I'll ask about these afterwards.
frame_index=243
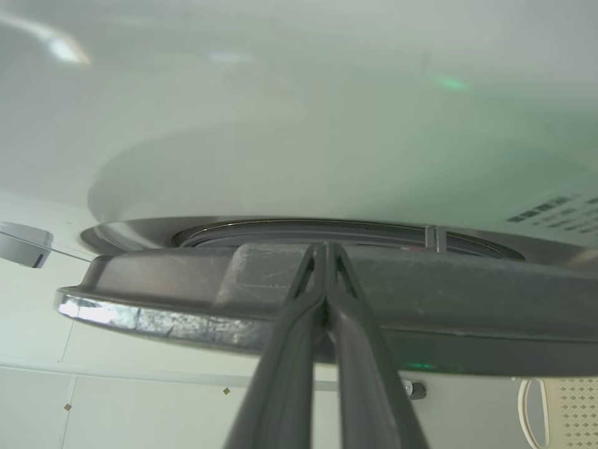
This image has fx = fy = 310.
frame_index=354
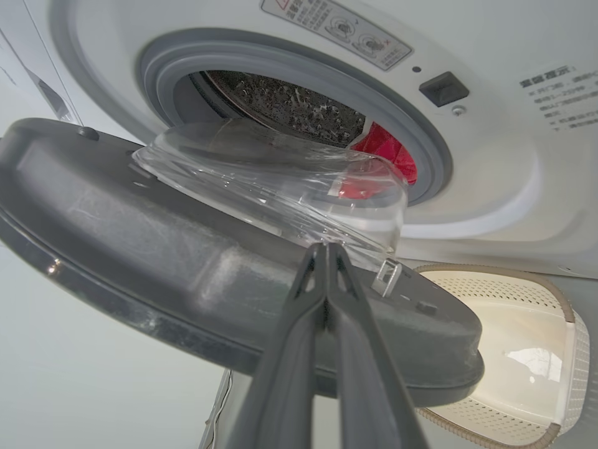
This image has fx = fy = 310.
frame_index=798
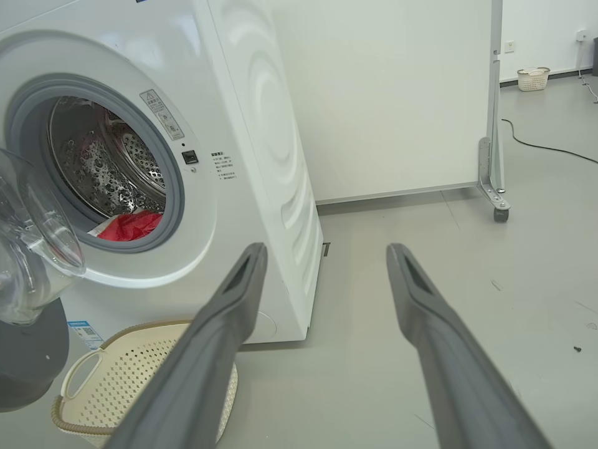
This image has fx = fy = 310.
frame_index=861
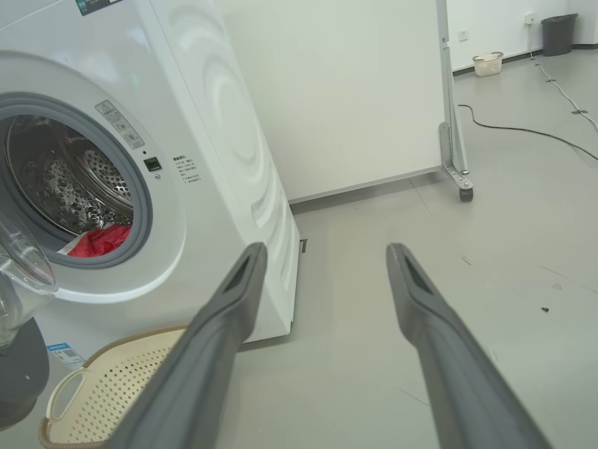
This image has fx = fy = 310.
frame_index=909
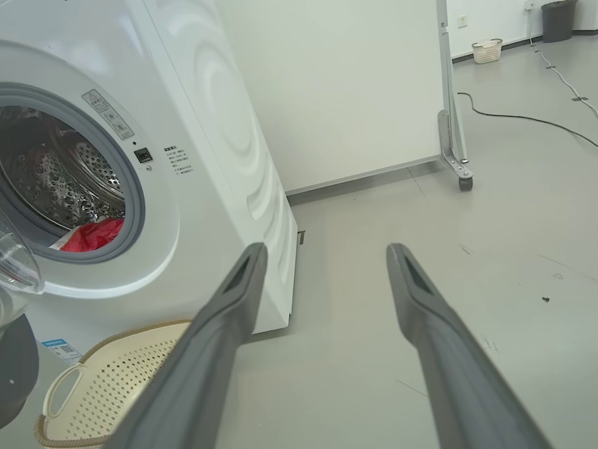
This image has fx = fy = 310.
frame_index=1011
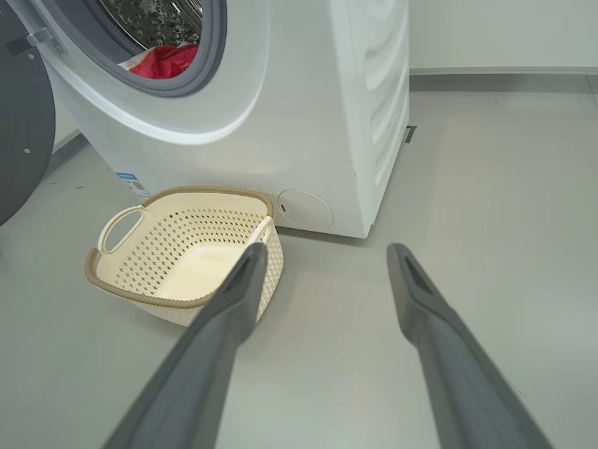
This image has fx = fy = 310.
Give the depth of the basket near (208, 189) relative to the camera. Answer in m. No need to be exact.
0.61
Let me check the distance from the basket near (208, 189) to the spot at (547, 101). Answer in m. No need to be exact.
0.92
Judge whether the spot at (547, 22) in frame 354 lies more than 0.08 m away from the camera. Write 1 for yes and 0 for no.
1
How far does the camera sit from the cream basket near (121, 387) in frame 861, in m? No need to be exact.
0.67
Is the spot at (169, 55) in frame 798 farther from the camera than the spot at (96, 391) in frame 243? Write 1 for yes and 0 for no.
0
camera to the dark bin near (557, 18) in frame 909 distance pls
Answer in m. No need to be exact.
2.29
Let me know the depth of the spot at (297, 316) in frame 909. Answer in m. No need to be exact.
0.77
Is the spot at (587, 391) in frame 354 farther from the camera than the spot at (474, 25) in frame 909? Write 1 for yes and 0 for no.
0
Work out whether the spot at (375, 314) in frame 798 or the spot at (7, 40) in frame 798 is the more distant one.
spot at (375, 314) in frame 798
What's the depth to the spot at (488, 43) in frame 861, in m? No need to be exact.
2.59
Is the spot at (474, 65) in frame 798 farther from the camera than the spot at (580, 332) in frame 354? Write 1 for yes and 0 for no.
1
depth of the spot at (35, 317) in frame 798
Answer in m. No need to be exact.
0.43
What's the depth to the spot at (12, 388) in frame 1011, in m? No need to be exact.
0.56
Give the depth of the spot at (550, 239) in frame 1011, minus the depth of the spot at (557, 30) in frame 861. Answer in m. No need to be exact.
-1.80
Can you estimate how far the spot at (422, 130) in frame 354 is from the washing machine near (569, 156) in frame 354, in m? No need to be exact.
0.10
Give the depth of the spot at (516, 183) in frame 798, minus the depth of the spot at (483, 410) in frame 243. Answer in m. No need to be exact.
0.59
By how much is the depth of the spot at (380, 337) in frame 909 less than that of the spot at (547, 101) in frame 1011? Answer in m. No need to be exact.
0.18
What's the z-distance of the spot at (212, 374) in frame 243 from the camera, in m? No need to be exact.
1.11
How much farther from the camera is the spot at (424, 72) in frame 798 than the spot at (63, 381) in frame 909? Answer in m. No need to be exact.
0.36
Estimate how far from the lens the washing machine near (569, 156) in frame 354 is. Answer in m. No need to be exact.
0.18
